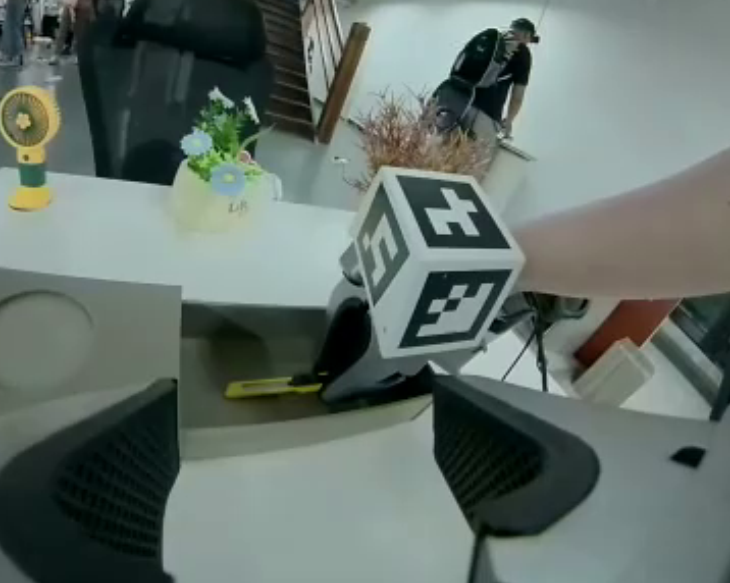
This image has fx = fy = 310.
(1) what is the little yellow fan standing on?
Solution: the white table
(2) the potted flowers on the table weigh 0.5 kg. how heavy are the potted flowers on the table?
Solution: they weigh 0.5 kg.
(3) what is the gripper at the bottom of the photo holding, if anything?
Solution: nothing
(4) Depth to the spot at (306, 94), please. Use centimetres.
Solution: 298.6 cm
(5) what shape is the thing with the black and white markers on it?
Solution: it's shaped like a cube.
